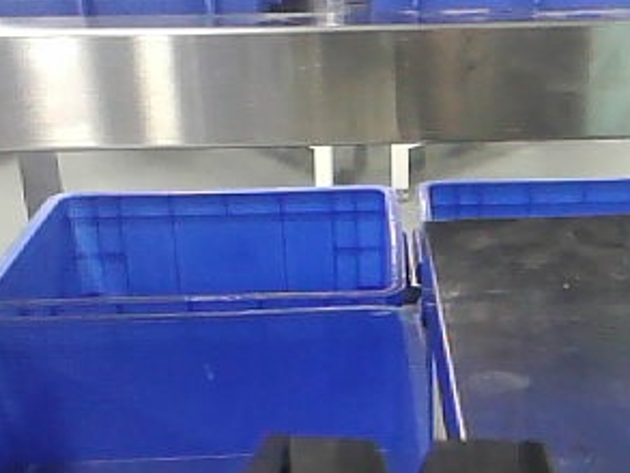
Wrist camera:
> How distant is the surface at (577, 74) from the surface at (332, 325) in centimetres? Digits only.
57.7
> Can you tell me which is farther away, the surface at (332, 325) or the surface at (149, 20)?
surface at (332, 325)
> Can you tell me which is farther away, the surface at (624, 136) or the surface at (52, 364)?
surface at (52, 364)
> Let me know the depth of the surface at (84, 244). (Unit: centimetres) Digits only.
129.5
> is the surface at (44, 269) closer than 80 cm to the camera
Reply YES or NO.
NO
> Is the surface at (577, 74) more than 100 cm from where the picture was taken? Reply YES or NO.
NO
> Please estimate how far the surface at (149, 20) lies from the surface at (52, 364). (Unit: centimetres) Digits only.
63.0
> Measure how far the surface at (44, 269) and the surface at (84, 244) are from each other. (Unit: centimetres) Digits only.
8.5
